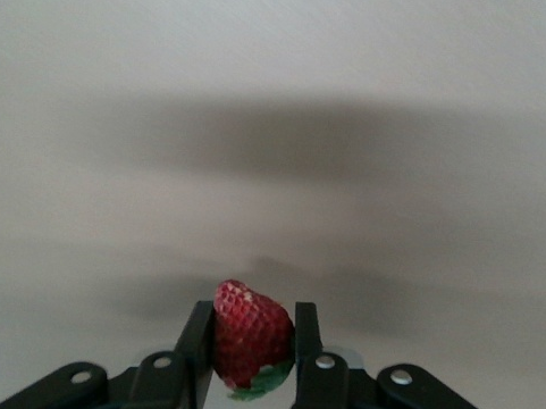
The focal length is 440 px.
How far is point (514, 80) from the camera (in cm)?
17.0
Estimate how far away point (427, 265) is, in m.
0.189
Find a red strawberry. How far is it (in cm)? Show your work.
Position in the image: (245, 328)
Opposite edges: (253, 291), (253, 398)
Size in the image = 398 − 291 = 107 px
Physical size ≈ 3.3 cm
Distance from the camera = focal length × physical size ÷ size in the image = 440 × 3.3 ÷ 107 = 13.6 cm
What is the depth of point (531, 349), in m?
0.199
